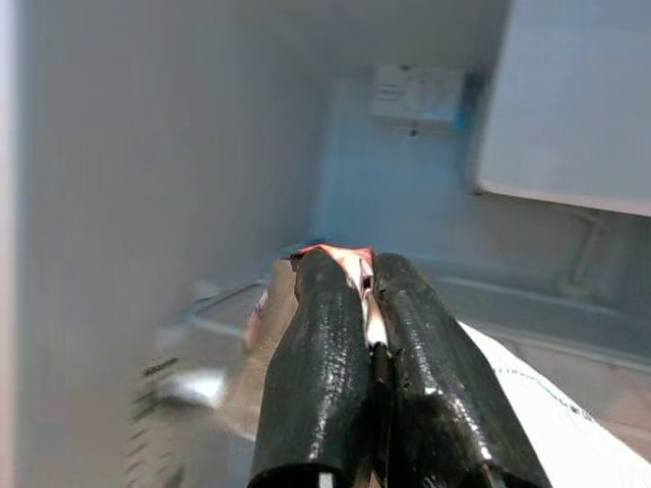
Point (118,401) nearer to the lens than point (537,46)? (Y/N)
N.
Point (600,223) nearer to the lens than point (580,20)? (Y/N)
N.
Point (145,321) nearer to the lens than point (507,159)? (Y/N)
N.
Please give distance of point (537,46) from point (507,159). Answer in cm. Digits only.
4.6
